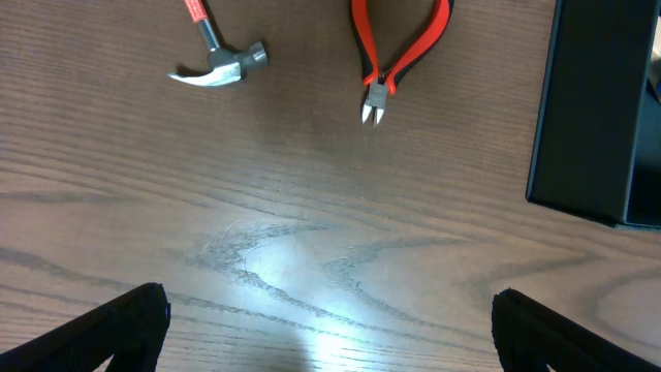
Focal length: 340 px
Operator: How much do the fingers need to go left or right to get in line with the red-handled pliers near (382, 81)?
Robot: 35 millimeters right.
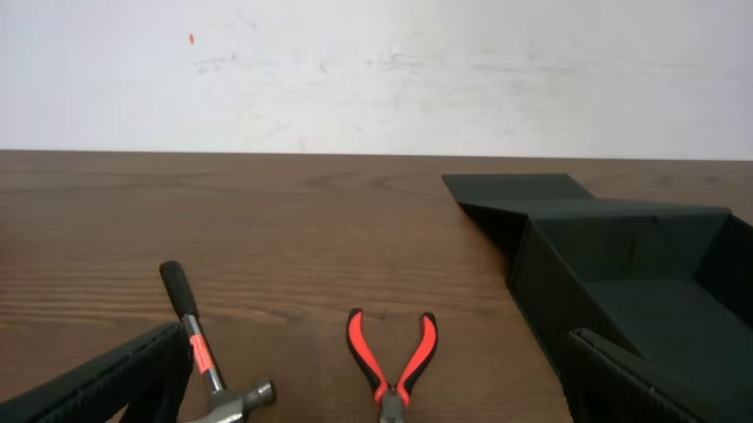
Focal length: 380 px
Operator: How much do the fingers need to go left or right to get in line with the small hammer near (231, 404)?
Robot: 93 millimeters left.
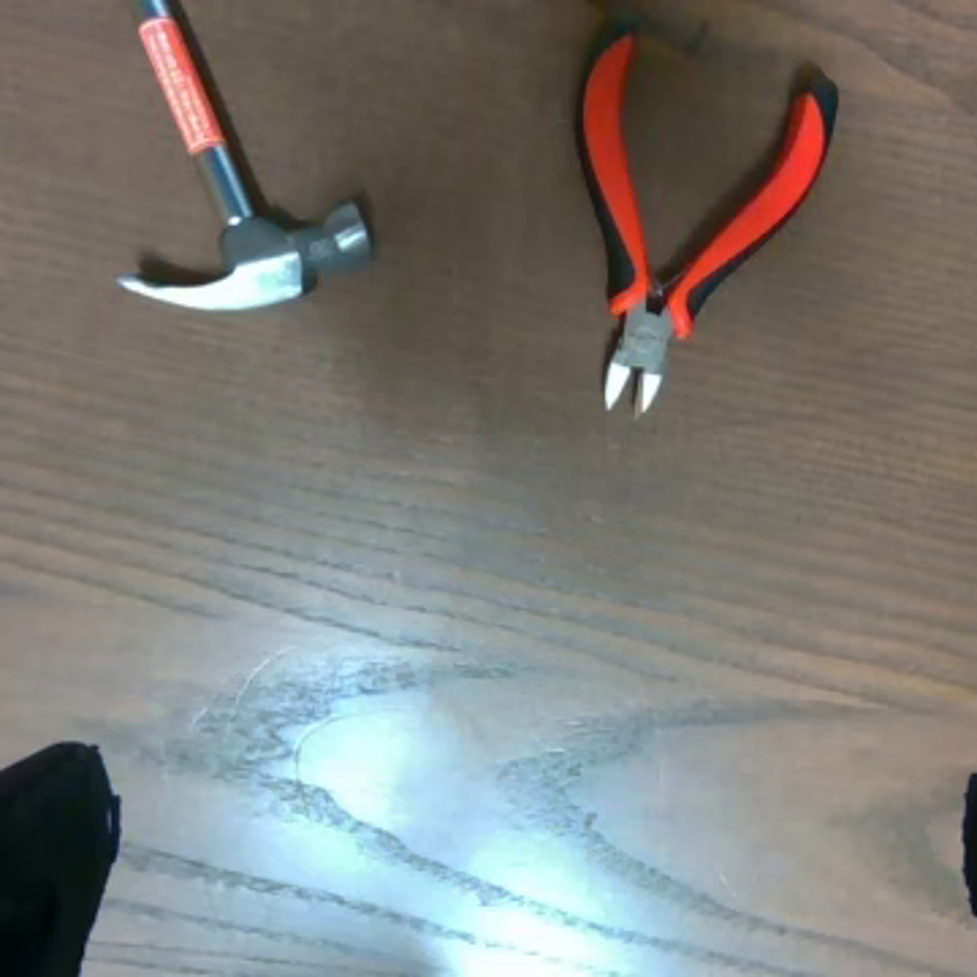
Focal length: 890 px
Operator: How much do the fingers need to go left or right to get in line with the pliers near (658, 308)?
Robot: 31 millimeters right.
